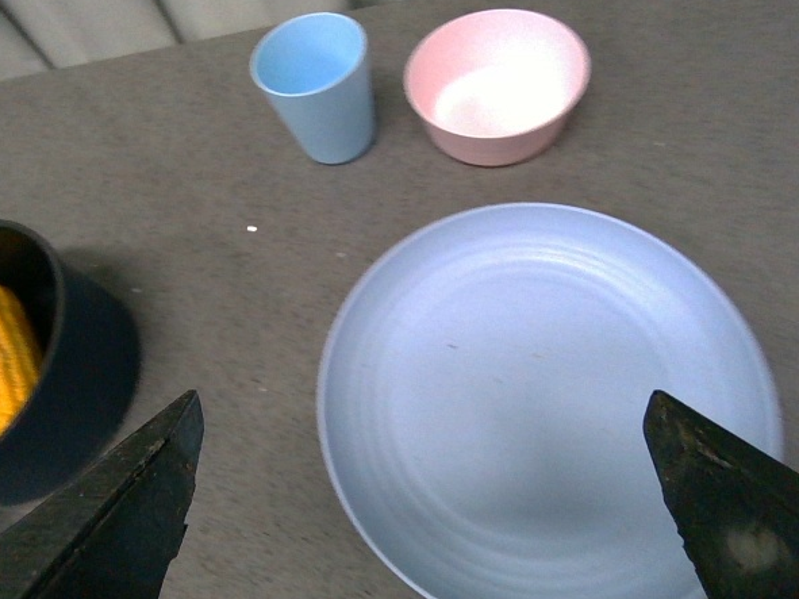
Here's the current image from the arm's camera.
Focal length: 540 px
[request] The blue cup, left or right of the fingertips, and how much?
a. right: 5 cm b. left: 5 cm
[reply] b
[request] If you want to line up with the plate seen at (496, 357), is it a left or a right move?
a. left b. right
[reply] b
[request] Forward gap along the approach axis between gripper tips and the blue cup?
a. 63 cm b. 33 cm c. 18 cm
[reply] b
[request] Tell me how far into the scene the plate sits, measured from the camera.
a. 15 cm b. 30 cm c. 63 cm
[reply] b
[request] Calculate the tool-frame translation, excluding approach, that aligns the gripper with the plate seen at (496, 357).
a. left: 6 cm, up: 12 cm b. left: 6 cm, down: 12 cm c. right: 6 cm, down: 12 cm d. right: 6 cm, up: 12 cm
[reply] c
